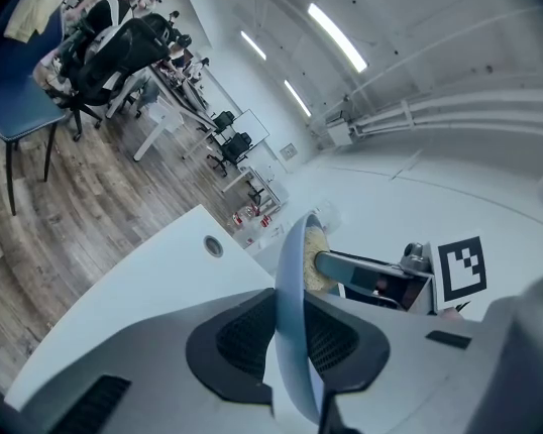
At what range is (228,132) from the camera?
4.851 meters

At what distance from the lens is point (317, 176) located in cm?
336.0

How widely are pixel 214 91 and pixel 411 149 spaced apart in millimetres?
6064

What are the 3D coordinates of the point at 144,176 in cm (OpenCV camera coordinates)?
(-129.9, -41.4, 129.8)

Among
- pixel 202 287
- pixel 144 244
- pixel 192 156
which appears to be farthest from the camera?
pixel 192 156

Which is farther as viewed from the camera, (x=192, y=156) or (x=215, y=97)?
(x=215, y=97)

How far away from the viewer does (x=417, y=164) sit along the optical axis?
129.4 centimetres

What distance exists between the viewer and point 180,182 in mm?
1829

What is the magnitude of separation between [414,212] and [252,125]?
17.621 ft

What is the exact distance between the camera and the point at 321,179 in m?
3.027

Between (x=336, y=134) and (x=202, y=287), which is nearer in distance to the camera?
(x=202, y=287)

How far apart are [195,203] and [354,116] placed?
363.9 centimetres

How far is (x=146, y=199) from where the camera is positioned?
118.3cm

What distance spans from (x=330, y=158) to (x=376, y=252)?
3518 millimetres

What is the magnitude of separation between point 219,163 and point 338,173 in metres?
2.678

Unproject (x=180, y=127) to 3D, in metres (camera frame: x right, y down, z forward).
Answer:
(-2.111, -2.028, 2.936)

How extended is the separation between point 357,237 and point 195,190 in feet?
6.947

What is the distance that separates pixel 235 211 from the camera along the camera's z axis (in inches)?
114.92

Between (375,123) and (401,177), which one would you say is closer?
(401,177)

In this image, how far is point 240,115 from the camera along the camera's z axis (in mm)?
4723

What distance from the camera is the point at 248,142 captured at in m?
3.753

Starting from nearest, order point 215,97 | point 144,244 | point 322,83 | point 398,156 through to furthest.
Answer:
point 144,244 → point 398,156 → point 322,83 → point 215,97

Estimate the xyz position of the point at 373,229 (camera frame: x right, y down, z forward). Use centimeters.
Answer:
(88.2, 11.0, 115.0)
